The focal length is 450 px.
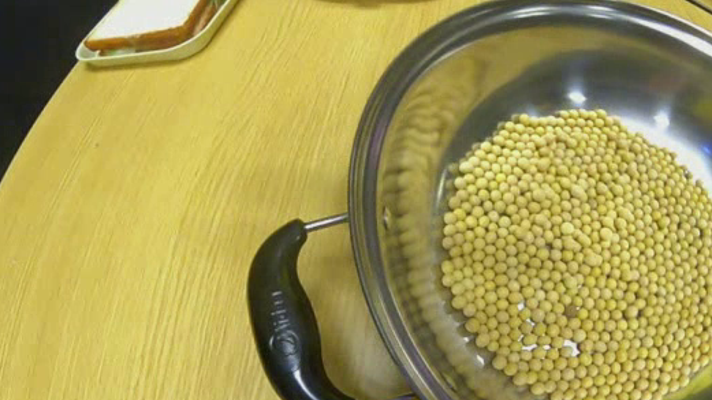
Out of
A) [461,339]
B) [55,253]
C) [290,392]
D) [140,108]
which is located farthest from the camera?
[140,108]

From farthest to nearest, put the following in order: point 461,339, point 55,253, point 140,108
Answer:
point 140,108 > point 55,253 > point 461,339

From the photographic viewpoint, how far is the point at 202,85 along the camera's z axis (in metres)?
0.286

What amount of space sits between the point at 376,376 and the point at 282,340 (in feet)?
0.224

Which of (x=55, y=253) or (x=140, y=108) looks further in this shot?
(x=140, y=108)

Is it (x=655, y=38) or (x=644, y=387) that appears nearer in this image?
(x=644, y=387)

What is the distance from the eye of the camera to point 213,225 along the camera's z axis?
8.95 inches

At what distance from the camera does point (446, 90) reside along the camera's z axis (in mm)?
202

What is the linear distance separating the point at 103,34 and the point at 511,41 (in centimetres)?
29.8

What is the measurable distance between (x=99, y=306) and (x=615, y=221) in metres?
0.285

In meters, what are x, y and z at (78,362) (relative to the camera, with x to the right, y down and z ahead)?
(-0.156, 0.097, 0.191)

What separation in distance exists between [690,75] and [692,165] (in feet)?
0.206

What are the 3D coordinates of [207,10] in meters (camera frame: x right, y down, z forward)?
(-0.119, -0.172, 0.304)

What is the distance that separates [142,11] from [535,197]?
325mm

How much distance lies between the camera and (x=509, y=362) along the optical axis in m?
0.170

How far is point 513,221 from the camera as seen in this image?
0.668 ft

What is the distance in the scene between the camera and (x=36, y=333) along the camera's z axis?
0.655 ft

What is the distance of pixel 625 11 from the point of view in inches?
7.48

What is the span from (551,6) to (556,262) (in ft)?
0.503

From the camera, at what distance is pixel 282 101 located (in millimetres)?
269

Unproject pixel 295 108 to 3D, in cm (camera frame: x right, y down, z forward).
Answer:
(-3.8, -6.5, 26.5)

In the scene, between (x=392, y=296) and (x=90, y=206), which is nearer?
(x=392, y=296)

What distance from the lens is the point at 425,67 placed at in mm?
182
